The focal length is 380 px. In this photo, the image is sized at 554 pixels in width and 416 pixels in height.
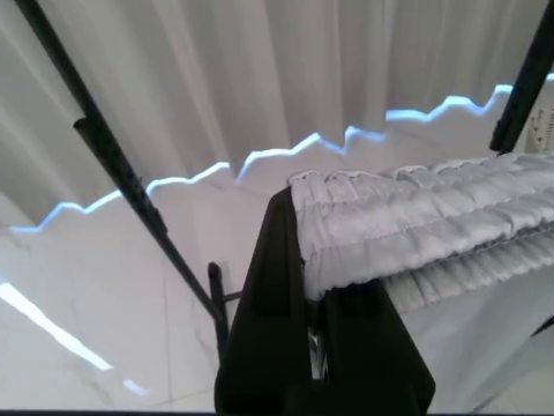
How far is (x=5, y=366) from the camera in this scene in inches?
43.56

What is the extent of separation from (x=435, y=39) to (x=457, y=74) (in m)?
0.23

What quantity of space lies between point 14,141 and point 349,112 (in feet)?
3.86

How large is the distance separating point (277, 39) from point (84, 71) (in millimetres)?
597

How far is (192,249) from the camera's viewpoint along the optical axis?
1302 mm

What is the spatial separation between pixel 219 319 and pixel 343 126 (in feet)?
2.75

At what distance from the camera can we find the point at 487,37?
51.90 inches

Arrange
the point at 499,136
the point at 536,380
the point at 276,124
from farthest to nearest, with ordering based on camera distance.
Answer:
the point at 276,124
the point at 536,380
the point at 499,136

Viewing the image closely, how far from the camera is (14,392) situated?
1056 millimetres

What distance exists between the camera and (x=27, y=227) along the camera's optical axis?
4.712 feet

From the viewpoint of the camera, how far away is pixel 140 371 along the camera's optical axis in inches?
41.42

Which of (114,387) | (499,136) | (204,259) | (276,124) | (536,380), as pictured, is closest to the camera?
(499,136)

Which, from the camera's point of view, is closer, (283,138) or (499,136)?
(499,136)

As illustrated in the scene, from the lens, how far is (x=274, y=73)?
1.25 meters

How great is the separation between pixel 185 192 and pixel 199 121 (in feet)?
0.95

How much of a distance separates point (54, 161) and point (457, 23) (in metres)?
1.47

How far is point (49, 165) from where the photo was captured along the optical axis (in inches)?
51.61

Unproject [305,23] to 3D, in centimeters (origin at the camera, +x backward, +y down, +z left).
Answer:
(-115.4, -56.7, -8.7)

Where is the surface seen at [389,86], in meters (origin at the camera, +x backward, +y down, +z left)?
(-1.347, -0.435, -0.402)

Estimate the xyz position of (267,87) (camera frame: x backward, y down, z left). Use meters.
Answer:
(-1.294, -0.416, 0.033)

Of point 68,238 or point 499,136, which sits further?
point 68,238

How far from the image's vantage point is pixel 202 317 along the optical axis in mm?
1133
